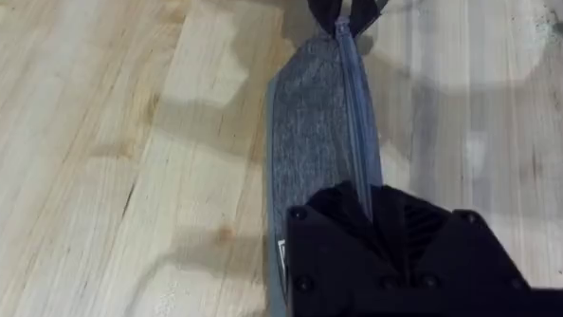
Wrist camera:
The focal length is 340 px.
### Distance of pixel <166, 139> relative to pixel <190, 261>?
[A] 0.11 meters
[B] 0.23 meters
A

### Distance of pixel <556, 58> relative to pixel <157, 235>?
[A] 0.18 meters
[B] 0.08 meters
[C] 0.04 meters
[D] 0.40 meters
D

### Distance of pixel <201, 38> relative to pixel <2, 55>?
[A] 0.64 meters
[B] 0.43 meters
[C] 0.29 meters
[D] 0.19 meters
D

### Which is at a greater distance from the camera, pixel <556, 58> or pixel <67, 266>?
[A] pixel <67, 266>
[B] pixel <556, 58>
B

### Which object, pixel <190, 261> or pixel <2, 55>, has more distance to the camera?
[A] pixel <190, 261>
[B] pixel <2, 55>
B

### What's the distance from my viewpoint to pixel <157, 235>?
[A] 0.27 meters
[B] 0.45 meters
A

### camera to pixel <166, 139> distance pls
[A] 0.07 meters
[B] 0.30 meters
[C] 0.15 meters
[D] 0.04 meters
B

